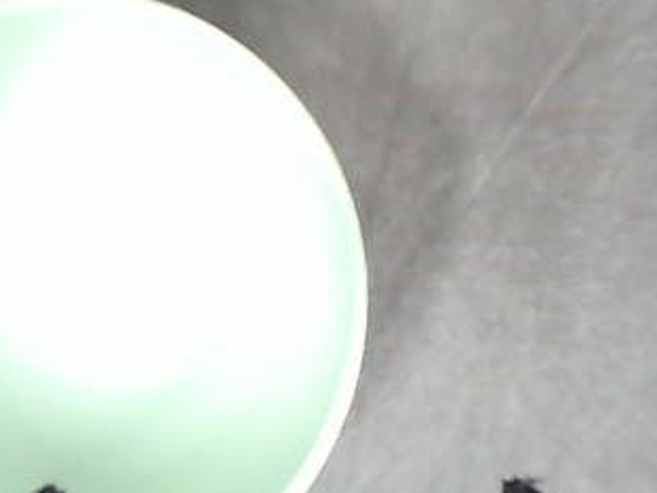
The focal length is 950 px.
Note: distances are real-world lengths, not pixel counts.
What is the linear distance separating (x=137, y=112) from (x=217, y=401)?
78mm

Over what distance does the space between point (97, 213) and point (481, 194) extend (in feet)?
0.341

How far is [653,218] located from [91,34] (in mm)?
145

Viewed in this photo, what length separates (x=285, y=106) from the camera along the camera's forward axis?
0.656ft

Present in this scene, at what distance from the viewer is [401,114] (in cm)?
25.4

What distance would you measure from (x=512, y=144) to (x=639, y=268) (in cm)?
4.5

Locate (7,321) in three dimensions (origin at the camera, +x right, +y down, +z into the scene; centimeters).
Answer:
(-9.0, 2.1, 26.2)

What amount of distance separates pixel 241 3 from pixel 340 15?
2.7 centimetres

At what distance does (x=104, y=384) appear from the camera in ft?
0.846

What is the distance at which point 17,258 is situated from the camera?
26.3cm

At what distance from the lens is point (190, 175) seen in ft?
0.836

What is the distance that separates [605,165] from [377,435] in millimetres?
90

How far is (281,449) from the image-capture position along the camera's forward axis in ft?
0.686

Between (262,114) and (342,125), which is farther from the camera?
(342,125)

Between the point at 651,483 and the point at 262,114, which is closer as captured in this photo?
the point at 262,114

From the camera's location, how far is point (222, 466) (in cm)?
22.6

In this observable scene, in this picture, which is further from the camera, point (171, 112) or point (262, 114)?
point (171, 112)

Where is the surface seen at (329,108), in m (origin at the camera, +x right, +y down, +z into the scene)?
(0.000, -0.037, 0.256)

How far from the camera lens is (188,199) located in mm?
258

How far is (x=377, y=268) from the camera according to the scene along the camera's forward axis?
25.2cm

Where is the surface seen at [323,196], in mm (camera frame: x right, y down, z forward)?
(-1, -11, 204)
